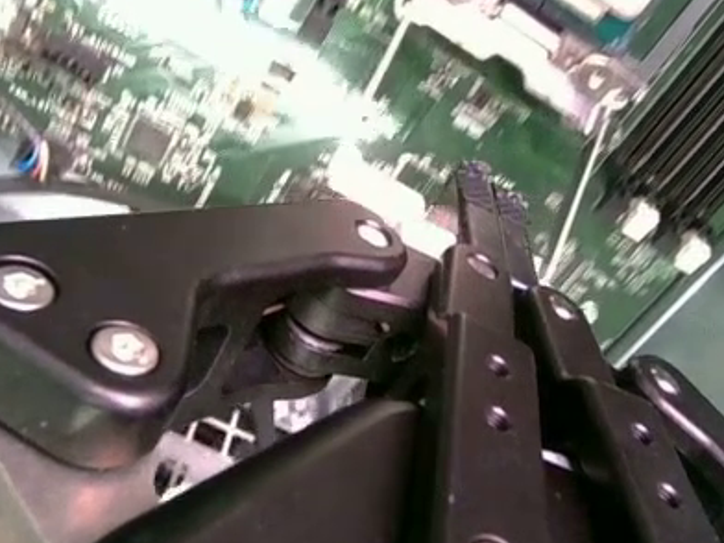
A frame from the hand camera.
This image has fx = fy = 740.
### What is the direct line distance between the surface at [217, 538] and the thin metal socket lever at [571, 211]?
About 18 centimeters

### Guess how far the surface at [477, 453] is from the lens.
About 7 centimeters

